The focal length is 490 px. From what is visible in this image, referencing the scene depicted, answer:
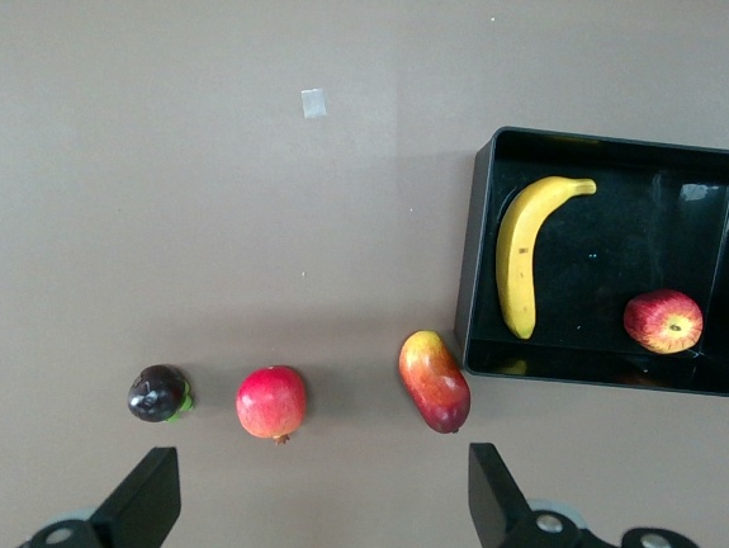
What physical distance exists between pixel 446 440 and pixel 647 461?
0.25 meters

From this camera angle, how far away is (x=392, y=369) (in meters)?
0.59

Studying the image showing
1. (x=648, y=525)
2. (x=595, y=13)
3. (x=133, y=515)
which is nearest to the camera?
(x=133, y=515)

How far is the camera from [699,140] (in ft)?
1.83

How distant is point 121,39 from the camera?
525 mm

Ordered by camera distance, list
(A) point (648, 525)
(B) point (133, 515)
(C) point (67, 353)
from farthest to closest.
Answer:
(A) point (648, 525), (C) point (67, 353), (B) point (133, 515)

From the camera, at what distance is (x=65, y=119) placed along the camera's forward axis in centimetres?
53.6

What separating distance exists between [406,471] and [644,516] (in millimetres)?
310

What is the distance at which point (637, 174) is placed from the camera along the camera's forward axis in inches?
22.13

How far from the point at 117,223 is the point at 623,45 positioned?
601 millimetres

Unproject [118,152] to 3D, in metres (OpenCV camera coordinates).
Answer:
(-0.276, -0.136, 0.543)

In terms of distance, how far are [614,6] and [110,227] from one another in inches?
24.07

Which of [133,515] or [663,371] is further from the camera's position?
[663,371]

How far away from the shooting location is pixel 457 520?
619 mm

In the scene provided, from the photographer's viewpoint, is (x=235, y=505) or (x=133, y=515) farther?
(x=235, y=505)

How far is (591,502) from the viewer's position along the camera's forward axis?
2.034ft

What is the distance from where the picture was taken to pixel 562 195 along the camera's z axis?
525mm

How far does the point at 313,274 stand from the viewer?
1.865 feet

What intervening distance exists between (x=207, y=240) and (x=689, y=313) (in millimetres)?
532

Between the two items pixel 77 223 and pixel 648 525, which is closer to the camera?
pixel 77 223

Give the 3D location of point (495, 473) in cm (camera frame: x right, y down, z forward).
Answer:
(3.4, 5.2, 12.9)

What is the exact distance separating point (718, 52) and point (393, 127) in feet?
1.21

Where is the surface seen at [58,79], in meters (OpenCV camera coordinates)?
(-0.336, -0.214, 0.530)
